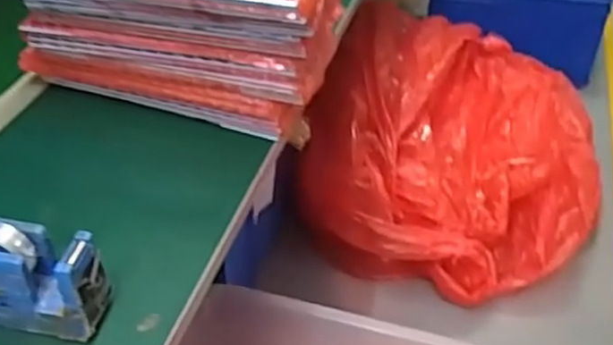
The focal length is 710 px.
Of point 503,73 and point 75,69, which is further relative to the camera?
point 503,73

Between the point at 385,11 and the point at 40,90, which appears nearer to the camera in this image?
the point at 40,90

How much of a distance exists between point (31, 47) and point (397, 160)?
89.5 centimetres

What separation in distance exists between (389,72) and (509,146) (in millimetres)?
330

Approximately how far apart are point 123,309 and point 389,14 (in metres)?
1.460

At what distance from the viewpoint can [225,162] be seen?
0.751m

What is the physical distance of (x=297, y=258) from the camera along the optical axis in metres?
1.575

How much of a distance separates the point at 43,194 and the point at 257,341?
1.723 feet

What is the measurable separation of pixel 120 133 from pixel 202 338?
39.7 centimetres

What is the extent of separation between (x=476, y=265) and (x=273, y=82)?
85.1 cm

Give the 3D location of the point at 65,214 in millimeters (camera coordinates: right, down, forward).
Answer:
(-226, 40, 650)

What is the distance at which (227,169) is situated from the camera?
742 mm

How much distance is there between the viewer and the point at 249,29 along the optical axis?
703 millimetres

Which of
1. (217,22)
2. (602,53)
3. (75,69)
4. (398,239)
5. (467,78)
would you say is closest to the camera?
(217,22)

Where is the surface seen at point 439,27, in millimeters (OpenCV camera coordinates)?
(328, -359, 1797)

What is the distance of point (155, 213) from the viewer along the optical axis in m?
0.681

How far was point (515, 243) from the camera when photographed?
1.565 metres

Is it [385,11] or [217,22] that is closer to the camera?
[217,22]

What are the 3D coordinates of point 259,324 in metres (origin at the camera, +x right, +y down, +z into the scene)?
(-0.075, 0.241, 1.108)

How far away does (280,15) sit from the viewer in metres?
0.657

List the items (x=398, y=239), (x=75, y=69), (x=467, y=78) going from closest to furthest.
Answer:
(x=75, y=69)
(x=398, y=239)
(x=467, y=78)

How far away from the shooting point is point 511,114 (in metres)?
1.761

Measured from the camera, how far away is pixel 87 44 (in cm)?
78.3
